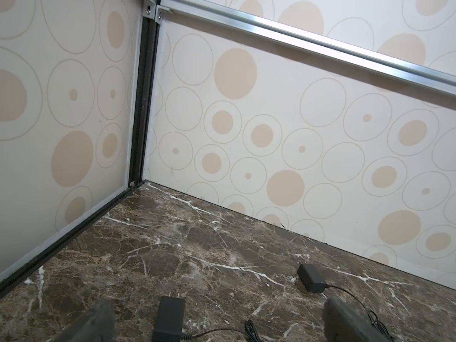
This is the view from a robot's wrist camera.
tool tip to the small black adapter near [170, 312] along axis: 5.0 inches
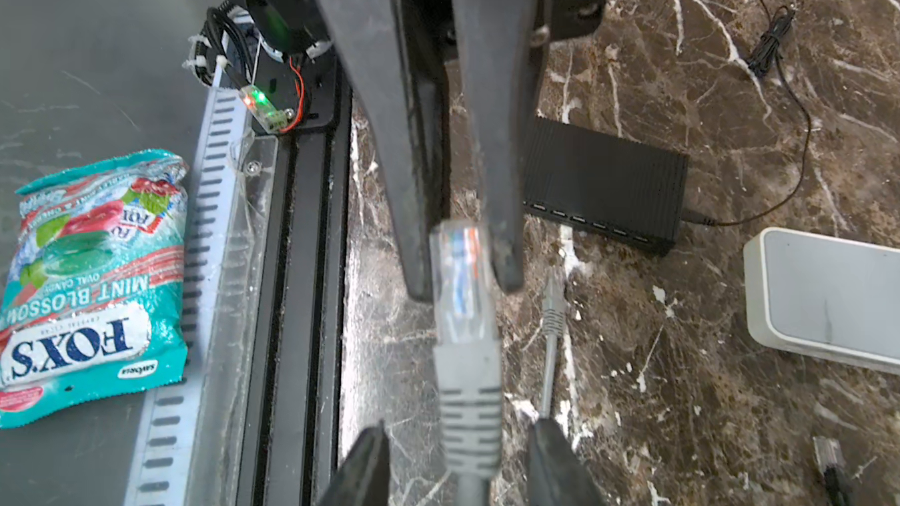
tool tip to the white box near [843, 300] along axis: 6.0 inches
